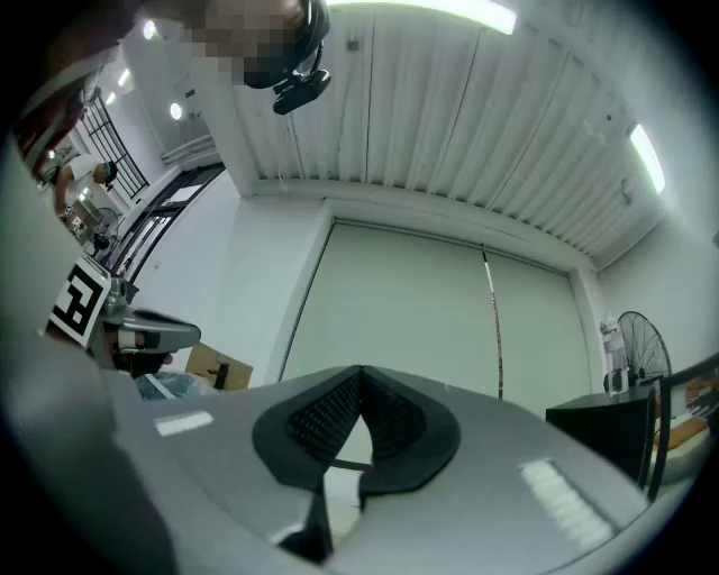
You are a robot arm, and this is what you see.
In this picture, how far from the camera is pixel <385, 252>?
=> About 1.599 m from the camera.
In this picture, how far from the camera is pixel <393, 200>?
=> About 1.592 m from the camera.
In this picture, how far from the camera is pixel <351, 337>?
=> About 1.221 m from the camera.
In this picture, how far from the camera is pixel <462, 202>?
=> About 1.611 m from the camera.
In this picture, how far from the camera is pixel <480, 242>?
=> About 1.648 m from the camera.
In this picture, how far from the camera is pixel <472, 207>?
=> About 1.585 m from the camera.
